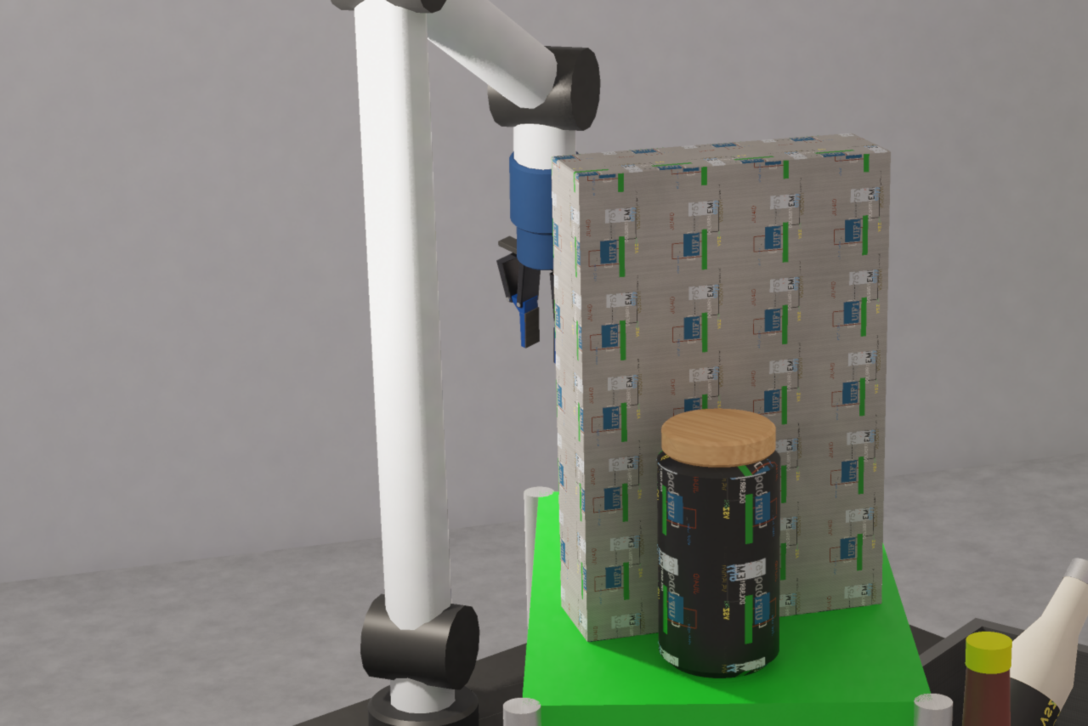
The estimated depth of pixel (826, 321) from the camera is 1.39 meters.
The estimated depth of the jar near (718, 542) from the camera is 1.32 meters.
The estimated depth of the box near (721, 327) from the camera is 1.37 meters.
